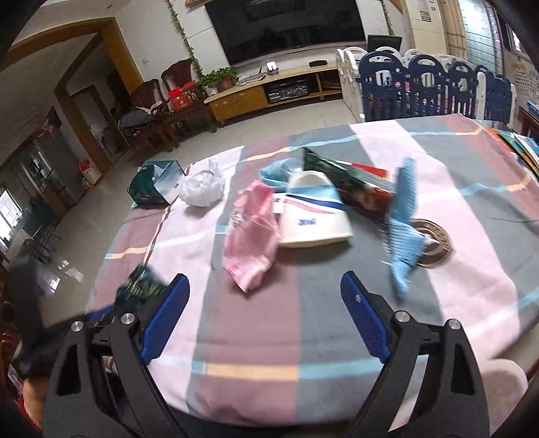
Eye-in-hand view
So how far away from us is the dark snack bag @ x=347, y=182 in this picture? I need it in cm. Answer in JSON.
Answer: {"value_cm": 23.9}
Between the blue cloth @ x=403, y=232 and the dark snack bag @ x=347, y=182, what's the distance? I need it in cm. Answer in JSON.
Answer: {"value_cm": 9.2}
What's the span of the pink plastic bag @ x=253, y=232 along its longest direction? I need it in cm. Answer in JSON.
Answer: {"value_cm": 12.0}
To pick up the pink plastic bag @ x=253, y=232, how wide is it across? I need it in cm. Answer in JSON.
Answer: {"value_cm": 5.7}
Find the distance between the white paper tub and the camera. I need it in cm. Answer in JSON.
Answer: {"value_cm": 23.2}
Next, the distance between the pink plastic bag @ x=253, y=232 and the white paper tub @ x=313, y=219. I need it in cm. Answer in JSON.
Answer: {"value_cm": 7.0}
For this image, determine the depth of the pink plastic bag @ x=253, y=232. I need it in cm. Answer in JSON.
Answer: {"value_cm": 21.8}
